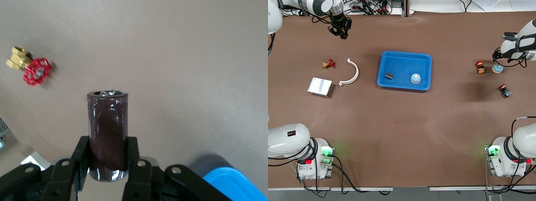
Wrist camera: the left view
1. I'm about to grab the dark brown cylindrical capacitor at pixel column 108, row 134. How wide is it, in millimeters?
27
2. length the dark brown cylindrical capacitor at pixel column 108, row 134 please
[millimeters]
65
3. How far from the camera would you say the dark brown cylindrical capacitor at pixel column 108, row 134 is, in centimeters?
14.0
